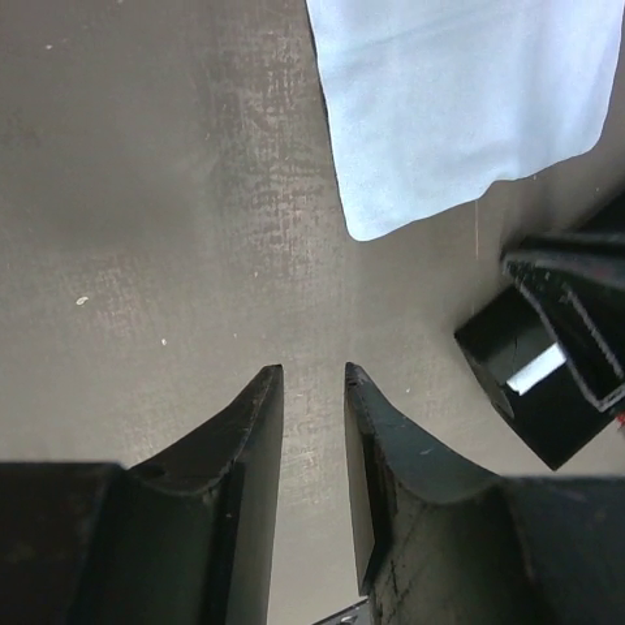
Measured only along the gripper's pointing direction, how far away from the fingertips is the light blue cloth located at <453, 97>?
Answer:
11.1 centimetres.
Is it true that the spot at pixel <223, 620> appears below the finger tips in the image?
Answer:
Yes.
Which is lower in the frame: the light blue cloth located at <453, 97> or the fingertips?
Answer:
The fingertips.
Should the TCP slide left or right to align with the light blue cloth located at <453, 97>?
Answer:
Right.
